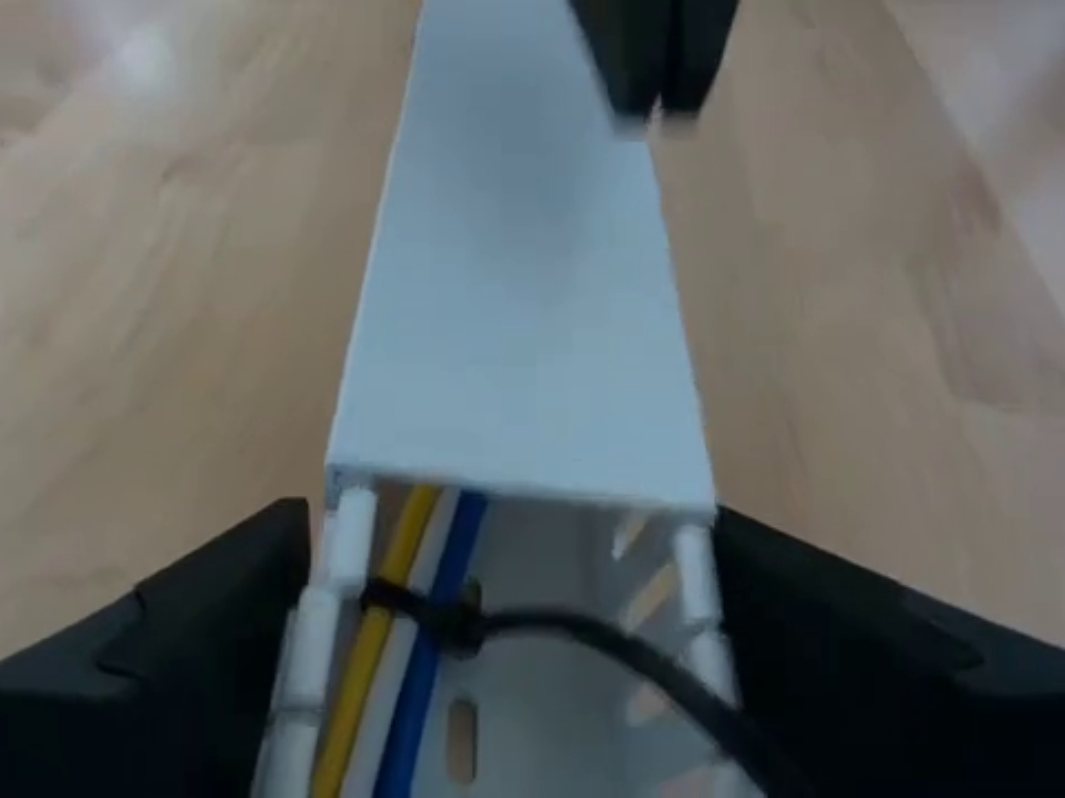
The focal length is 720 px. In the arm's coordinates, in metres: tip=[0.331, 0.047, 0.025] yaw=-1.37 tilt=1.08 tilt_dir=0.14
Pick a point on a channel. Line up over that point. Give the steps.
Channel: at (531, 313)
Going straight down, the gripper lands at: (502, 531)
Error right in the image: about 0.002 m
Error up in the image: about 0.027 m
Image right, in the arm's axes = (cos(yaw), sin(yaw)) = (cos(-1.37), sin(-1.37)) = (0.199, -0.980)
Image up, in the arm's axes = (-sin(yaw), cos(yaw)) = (0.980, 0.199)
Move = error right * image right + error up * image up = 0.002 * (0.199, -0.980) + 0.027 * (0.980, 0.199) = (0.027, 0.003) m
Goal = tip + move = (0.331, 0.047) + (0.027, 0.003) = (0.358, 0.050) m
Length of the move = sqrt(0.027^2 + 0.003^2) = 0.027 m
Lined up to begin with (within 0.02 m)? 0.027 >= 0.02, so no
